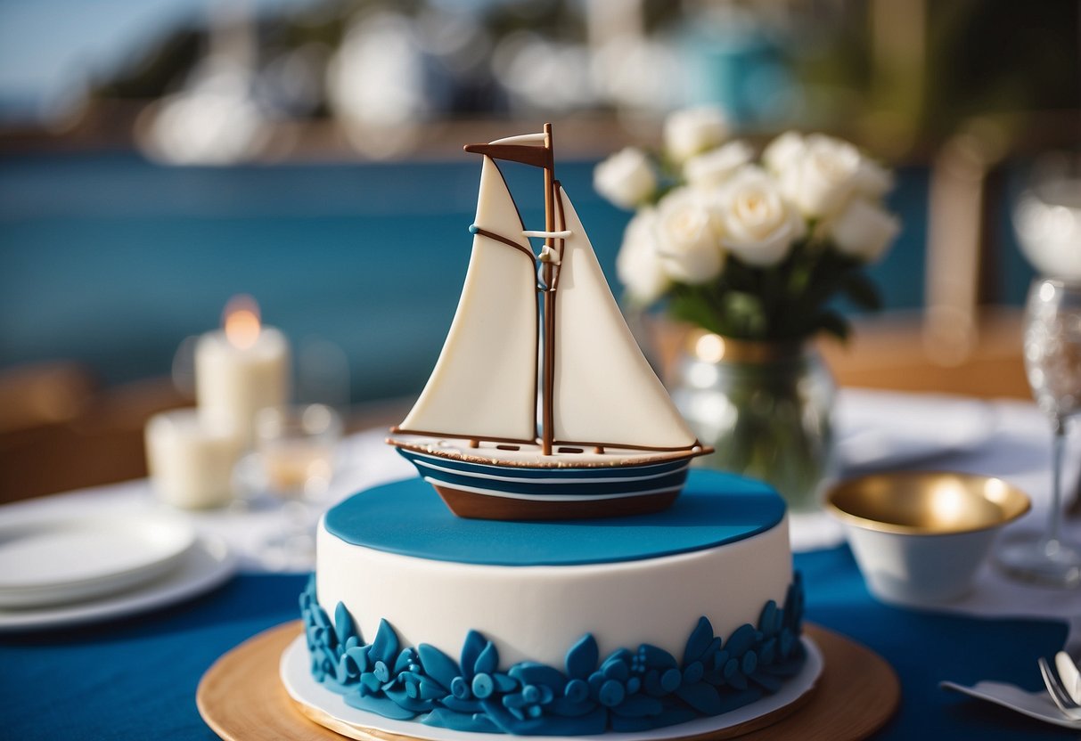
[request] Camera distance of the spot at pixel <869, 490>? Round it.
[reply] About 35 inches.
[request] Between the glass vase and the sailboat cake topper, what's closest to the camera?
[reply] The sailboat cake topper.
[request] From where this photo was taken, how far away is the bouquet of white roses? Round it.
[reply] About 36 inches.
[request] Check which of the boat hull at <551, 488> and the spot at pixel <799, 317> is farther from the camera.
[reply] The spot at pixel <799, 317>.
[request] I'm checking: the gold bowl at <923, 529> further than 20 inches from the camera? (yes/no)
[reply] Yes.
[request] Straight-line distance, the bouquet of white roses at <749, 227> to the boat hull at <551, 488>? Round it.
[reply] About 10 inches.
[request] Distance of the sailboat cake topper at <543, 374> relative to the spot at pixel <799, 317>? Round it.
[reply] About 11 inches.
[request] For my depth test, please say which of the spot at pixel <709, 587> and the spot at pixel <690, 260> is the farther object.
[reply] The spot at pixel <690, 260>.
